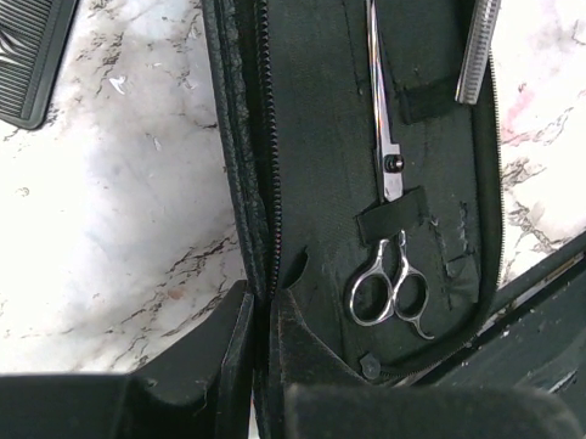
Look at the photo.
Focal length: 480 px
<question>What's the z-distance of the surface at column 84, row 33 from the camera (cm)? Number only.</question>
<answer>16.7</answer>
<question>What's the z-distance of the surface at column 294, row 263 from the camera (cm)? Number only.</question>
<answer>18.7</answer>
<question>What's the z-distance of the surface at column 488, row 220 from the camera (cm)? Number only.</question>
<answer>24.6</answer>
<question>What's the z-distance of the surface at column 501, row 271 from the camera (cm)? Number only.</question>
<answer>25.7</answer>
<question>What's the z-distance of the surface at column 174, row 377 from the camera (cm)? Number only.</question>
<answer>7.6</answer>
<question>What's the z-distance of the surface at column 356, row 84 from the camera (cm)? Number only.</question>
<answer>19.7</answer>
